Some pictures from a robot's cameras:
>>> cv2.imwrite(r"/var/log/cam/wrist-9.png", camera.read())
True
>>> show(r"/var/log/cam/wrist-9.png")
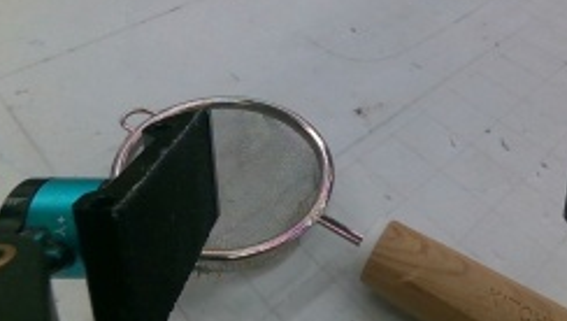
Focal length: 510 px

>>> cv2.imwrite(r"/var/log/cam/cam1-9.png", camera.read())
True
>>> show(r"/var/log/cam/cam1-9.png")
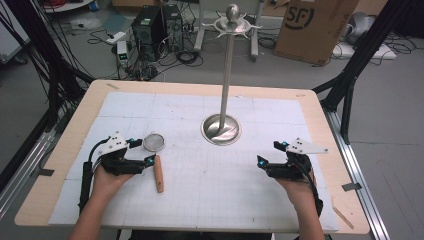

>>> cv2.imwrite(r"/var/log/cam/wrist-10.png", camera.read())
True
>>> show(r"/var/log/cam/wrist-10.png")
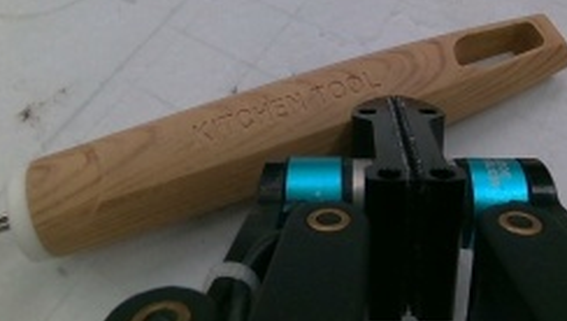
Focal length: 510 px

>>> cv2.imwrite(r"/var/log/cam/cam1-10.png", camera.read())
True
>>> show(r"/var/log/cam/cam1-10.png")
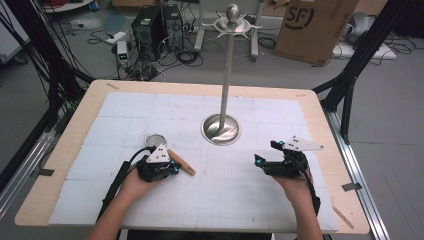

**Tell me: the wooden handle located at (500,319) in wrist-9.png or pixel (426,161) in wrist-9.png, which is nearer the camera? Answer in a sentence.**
Pretty sure it's the wooden handle located at (500,319) in wrist-9.png.

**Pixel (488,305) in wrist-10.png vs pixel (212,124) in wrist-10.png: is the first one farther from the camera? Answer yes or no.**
no

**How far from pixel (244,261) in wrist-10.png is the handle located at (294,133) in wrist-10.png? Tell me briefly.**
Somewhere around 1.4 in.

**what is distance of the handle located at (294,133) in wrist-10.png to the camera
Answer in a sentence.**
I'd estimate 3.8 in.

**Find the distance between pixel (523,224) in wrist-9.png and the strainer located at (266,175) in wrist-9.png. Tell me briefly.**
Around 3.6 in.

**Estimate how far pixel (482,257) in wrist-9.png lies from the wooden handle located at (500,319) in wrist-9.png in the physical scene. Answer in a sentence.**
That's roughly 1.3 in.

